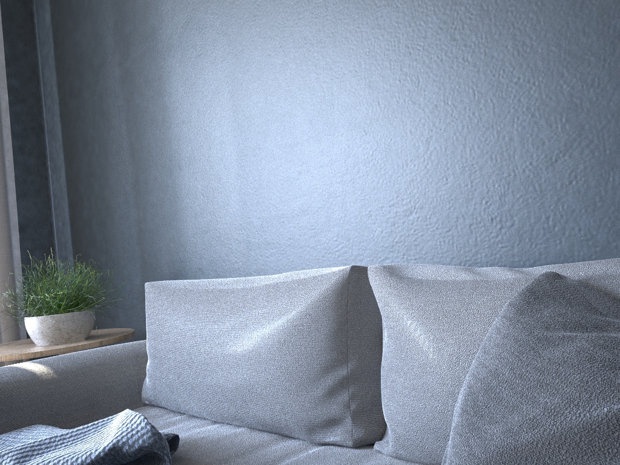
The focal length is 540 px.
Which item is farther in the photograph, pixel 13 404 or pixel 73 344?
pixel 73 344

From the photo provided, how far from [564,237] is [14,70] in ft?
9.34

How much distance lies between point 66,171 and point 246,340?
1.97 meters

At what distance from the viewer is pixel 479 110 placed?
1.25m

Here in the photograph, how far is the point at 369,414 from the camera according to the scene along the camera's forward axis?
44.9 inches

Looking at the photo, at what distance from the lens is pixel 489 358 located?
28.4 inches

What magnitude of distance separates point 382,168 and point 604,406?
1.02 metres

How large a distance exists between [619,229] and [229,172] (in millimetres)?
1226

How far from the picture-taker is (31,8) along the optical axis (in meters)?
2.94

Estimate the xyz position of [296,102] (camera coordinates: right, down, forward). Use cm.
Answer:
(-4, -42, 164)

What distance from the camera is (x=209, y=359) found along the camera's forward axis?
4.37 ft

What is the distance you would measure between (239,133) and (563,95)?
105 cm

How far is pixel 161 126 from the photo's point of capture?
2.15 meters

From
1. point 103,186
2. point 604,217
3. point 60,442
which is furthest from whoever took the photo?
point 103,186

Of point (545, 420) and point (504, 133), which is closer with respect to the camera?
point (545, 420)

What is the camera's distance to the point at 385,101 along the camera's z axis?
4.66 ft

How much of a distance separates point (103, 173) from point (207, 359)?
1491 millimetres

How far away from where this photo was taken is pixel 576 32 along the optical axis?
43.3 inches

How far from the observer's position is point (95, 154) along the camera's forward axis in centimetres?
255

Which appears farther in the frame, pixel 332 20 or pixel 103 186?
pixel 103 186

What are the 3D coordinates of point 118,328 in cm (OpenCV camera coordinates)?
(-82, 37, 229)

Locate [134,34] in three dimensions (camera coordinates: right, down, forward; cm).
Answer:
(-74, -87, 226)

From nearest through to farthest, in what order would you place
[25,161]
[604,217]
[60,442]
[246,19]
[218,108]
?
1. [604,217]
2. [60,442]
3. [246,19]
4. [218,108]
5. [25,161]
